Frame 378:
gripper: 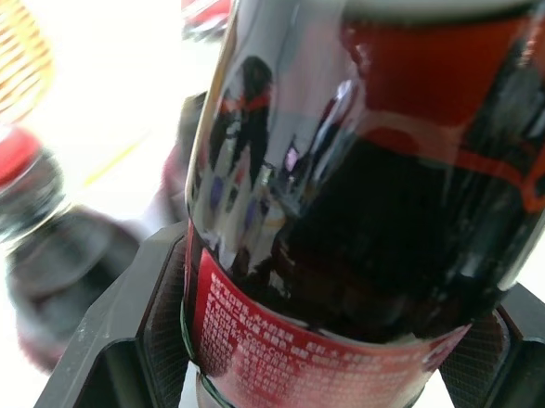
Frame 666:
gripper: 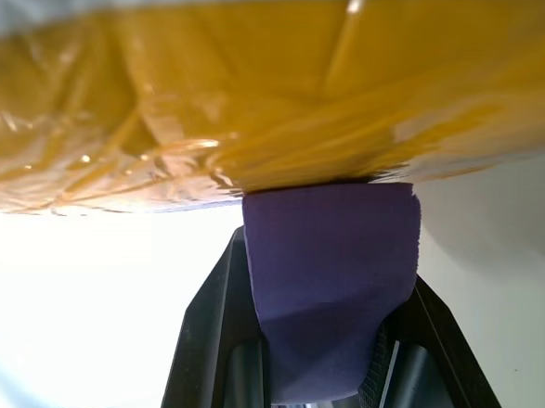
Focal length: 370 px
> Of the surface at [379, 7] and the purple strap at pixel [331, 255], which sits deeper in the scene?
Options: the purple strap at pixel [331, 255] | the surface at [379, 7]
the purple strap at pixel [331, 255]
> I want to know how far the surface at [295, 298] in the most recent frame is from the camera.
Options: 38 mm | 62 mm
62 mm
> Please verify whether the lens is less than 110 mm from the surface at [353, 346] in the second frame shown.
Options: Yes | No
Yes
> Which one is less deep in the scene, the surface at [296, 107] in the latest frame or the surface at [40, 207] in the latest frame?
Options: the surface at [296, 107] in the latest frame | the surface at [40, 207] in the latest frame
the surface at [296, 107] in the latest frame
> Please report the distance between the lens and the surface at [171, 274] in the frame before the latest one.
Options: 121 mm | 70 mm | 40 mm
70 mm
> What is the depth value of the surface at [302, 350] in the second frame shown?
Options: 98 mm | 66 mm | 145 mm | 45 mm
66 mm
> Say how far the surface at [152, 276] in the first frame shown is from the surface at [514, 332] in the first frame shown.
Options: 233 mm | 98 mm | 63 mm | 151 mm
63 mm
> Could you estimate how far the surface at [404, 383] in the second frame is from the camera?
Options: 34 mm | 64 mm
64 mm
